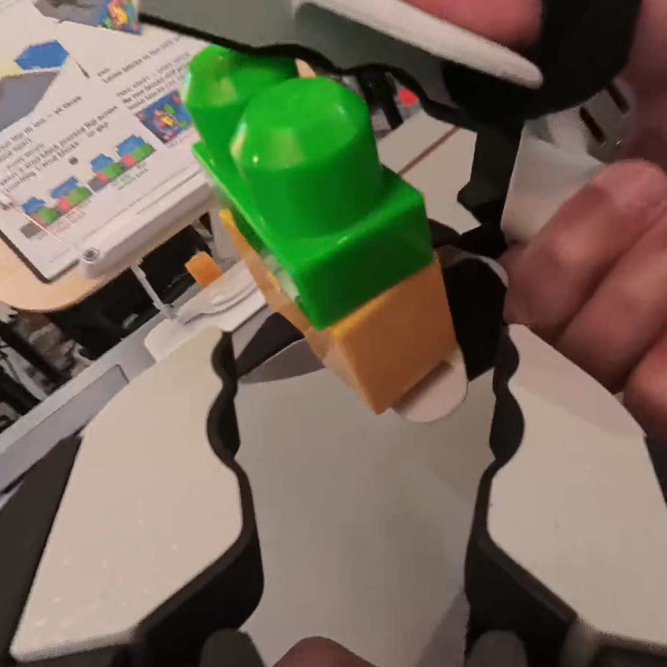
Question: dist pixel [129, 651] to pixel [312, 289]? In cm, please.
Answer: about 6.8 cm

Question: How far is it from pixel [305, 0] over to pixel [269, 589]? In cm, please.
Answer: about 24.1 cm

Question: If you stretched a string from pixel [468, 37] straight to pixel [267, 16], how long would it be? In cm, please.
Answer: about 4.2 cm

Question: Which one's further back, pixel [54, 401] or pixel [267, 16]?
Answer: pixel [54, 401]

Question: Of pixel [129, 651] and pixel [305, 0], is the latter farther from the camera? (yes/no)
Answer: yes

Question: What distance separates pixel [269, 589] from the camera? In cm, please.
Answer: about 24.9 cm

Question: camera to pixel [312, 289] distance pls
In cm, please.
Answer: about 10.5 cm

